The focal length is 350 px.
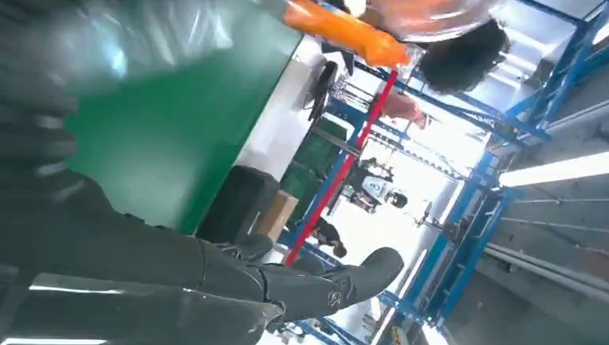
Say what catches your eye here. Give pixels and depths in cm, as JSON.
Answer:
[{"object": "black case", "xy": [234, 205], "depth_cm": 93.1}]

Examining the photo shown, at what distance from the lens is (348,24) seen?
69.1 centimetres

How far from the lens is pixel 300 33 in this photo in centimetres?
86.6

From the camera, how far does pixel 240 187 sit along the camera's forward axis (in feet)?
3.08

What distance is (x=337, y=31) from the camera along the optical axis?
27.49 inches

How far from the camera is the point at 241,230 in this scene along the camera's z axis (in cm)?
93.6
